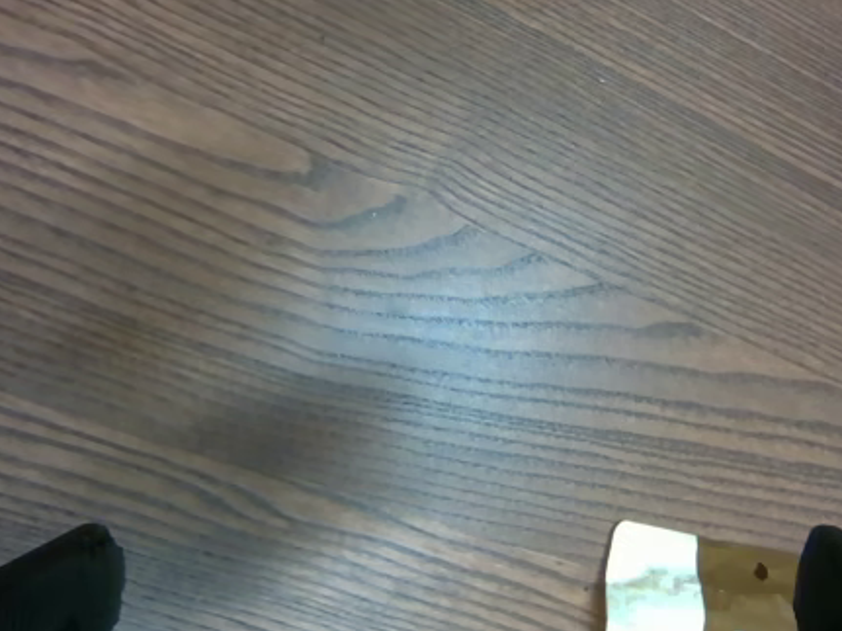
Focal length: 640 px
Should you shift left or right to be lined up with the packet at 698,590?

The packet at 698,590? right.

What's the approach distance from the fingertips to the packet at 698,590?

Roughly 132 mm ahead of the tips.

